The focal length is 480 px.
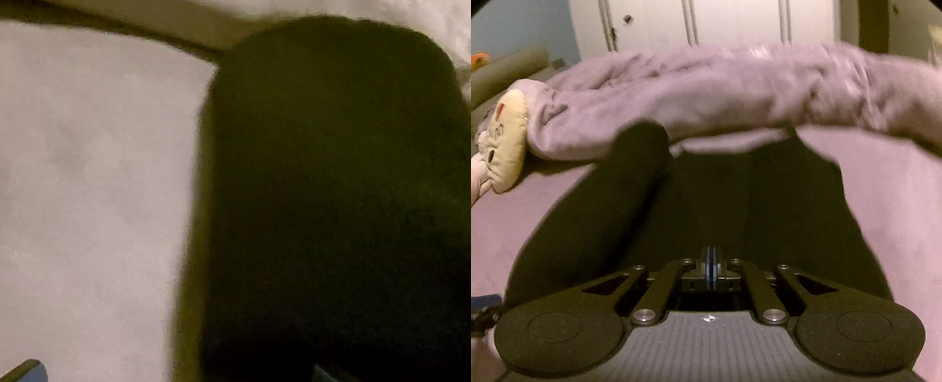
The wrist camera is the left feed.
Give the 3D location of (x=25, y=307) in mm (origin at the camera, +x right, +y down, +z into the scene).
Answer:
(-81, 44, 168)

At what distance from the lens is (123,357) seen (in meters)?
0.17

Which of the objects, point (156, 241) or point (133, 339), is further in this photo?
point (156, 241)

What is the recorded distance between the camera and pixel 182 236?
0.752 feet

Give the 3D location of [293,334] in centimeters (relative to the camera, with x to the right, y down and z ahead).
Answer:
(1.8, 4.3, 13.9)

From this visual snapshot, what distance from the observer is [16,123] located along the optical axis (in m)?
0.25

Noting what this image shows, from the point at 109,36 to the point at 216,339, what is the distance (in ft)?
0.97

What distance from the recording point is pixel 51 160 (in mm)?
237

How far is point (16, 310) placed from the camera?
0.17 meters

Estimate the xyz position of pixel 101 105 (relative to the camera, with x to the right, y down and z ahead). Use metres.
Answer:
(-0.083, -0.056, 0.292)

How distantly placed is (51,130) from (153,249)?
99mm

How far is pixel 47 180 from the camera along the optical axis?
8.86 inches

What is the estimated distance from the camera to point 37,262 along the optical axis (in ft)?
0.61

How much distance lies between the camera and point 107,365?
0.16m

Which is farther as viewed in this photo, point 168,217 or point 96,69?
point 96,69

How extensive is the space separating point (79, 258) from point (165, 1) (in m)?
0.25

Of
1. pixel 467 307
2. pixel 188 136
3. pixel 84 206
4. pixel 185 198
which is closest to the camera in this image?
pixel 467 307

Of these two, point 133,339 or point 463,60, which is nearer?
point 133,339

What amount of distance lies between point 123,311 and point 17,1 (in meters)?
0.33

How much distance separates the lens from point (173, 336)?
7.26 inches

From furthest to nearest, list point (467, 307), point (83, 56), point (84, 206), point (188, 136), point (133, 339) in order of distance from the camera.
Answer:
point (83, 56) > point (188, 136) > point (84, 206) > point (133, 339) > point (467, 307)

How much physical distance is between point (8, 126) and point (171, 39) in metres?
0.20

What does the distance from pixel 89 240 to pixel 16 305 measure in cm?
4.9
